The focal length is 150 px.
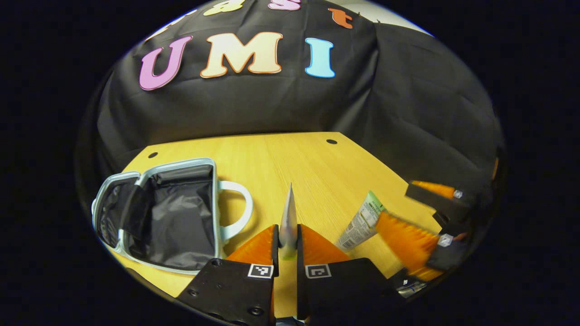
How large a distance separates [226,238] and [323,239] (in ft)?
0.502

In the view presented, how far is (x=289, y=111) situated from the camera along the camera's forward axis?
625 mm

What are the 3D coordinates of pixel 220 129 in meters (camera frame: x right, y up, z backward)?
(-0.312, 0.189, -0.582)

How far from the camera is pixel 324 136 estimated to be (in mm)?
681

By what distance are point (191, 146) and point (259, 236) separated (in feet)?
1.904

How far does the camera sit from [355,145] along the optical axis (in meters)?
0.640

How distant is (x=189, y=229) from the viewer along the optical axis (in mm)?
203

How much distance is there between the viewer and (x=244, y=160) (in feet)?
1.484

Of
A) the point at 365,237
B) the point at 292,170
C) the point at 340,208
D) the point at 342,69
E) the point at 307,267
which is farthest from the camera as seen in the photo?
the point at 342,69

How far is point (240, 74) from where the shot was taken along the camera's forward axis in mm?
455

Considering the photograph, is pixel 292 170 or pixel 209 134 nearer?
pixel 292 170

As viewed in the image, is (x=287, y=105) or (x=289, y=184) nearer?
(x=289, y=184)

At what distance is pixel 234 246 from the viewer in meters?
0.203

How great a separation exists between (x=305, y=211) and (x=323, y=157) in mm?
267

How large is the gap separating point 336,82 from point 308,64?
0.575 feet

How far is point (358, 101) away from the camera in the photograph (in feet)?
2.285

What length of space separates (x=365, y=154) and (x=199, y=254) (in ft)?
2.171

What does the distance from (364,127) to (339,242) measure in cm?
82.6

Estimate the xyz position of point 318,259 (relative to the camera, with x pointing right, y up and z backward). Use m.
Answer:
(0.019, -0.070, -0.076)

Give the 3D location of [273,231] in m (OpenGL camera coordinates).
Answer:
(-0.014, -0.067, -0.119)

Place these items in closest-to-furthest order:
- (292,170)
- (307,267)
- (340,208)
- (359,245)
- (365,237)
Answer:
(307,267), (365,237), (359,245), (340,208), (292,170)

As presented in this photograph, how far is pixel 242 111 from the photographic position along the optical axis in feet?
1.851

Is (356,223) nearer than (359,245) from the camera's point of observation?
Yes
